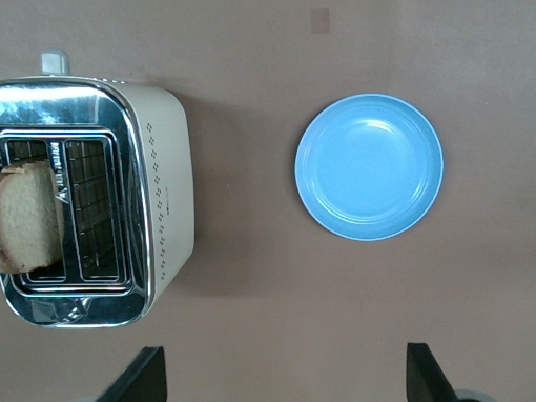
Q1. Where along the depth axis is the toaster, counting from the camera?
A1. The toaster appears at a camera distance of 406 mm.

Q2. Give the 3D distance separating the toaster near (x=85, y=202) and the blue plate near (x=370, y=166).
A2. The blue plate lies at a distance from the toaster of about 347 mm.

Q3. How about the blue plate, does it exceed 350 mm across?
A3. Nope.

